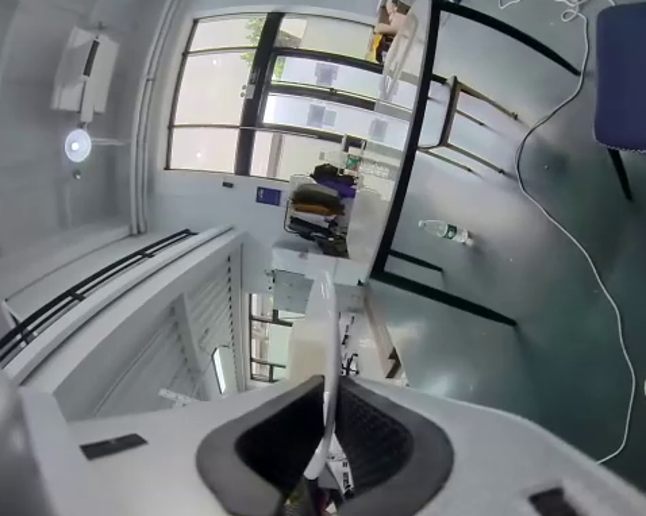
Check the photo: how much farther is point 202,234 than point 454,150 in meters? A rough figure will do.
How much farther point 202,234 is than point 454,150 from the camera: 2.4 m.
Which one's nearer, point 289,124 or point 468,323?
In the depth comparison of point 289,124 and point 468,323, the closer one is point 468,323.
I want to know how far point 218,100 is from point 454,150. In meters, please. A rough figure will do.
Straight-line distance, point 218,100 to point 454,150: 4.7 m.
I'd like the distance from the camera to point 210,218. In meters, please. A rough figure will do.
In this image, the depth of point 210,218 is roughly 3.9 m.
